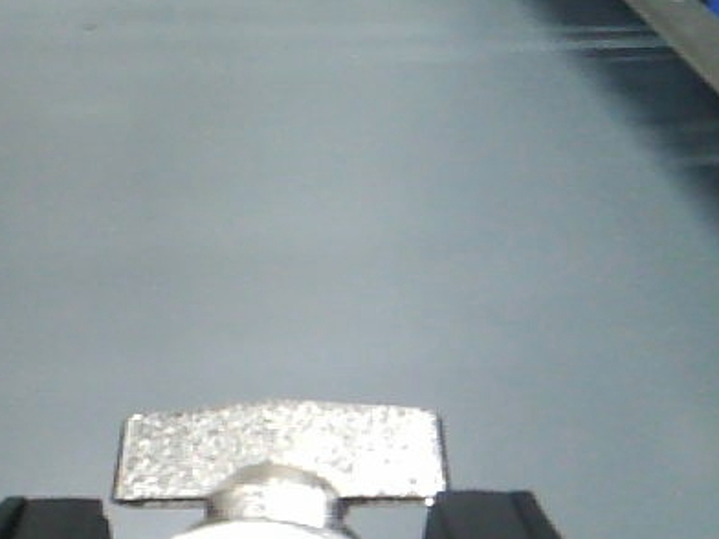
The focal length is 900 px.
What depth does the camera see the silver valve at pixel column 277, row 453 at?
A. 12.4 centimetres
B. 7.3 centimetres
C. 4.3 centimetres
A
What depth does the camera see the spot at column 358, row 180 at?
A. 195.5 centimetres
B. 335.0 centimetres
A
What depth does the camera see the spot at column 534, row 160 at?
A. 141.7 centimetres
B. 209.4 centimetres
B
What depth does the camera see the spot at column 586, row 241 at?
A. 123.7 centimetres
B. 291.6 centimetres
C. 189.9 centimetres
C
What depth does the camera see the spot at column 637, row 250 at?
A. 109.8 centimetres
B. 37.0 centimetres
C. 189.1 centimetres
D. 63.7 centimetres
C
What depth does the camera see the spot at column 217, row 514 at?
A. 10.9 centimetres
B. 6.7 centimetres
A
